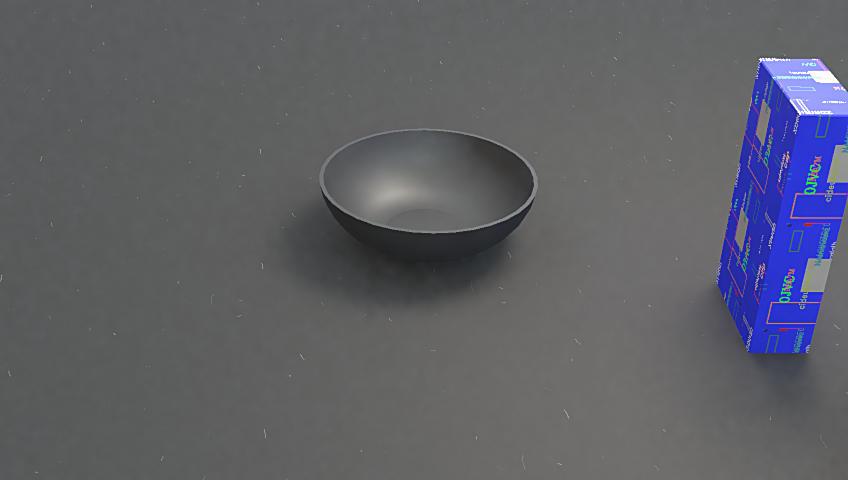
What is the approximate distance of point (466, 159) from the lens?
0.926 metres

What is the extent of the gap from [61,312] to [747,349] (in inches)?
18.38

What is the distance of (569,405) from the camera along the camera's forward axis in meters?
0.716

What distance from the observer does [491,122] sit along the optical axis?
1.060 meters

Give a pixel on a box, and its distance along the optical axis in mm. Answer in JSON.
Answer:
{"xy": [786, 205], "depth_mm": 707}

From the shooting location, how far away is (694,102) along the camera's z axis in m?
1.111

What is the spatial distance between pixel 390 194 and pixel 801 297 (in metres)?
0.331

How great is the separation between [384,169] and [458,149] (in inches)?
2.45

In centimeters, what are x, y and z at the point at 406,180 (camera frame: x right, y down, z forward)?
(-1.4, -4.8, 92.7)

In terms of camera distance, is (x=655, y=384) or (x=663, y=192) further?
(x=663, y=192)

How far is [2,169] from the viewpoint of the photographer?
0.957 meters

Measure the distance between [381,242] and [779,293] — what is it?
0.888 ft

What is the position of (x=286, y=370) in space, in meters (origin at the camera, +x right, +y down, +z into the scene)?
(-0.089, 0.084, 0.738)

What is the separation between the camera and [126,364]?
2.423 ft

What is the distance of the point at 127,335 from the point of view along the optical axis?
76.5 cm

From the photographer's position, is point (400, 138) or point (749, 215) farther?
point (400, 138)

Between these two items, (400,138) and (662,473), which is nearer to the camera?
(662,473)

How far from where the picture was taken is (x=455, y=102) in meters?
1.096
